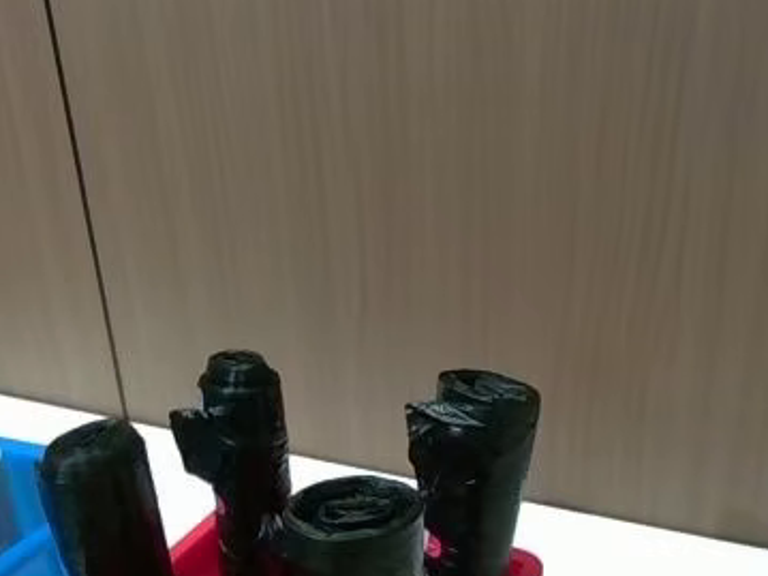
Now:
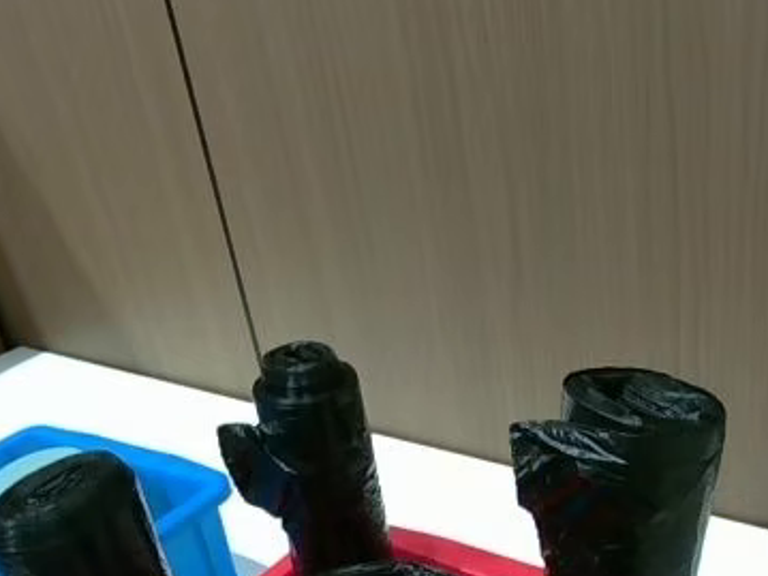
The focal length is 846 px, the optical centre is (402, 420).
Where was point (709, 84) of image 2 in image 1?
[512, 181]
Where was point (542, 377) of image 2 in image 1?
[379, 395]
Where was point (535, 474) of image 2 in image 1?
[421, 436]
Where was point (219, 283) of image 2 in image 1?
[83, 308]
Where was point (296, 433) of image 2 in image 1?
[236, 416]
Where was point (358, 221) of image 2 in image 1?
[227, 261]
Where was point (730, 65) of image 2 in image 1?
[526, 170]
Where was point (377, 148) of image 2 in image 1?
[250, 203]
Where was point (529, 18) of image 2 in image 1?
[383, 119]
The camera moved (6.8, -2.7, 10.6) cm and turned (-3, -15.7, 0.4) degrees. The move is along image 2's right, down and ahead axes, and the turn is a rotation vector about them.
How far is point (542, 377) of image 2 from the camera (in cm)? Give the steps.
Same point in image 1: (379, 395)
Lens distortion: small
Without the rotation = (379, 395) rotated by (3, 15.7, -0.4) degrees = (615, 348)
Disparity in x = 615 − 542 = 73 px
Pixels from centre = 615 − 402 = 213 px
Depth = (focal length × move right − pixels from centre × move ahead) ÷ disparity = (846 × 6.8 − 213 × 10.6) ÷ 73 = (5752.8 − 2257.8) ÷ 73 = 3495 ÷ 73 = 47.9 cm
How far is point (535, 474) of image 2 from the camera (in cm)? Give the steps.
Same point in image 1: (421, 436)
Lens distortion: small
Without the rotation = (421, 436) rotated by (3, 15.7, -0.4) degrees = (660, 390)
Disparity in x = 660 − 535 = 125 px
Pixels from centre = 660 − 402 = 258 px
Depth = (focal length × move right − pixels from centre × move ahead) ÷ disparity = (846 × 6.8 − 258 × 10.6) ÷ 125 = (5752.8 − 2734.8) ÷ 125 = 3018 ÷ 125 = 24.1 cm
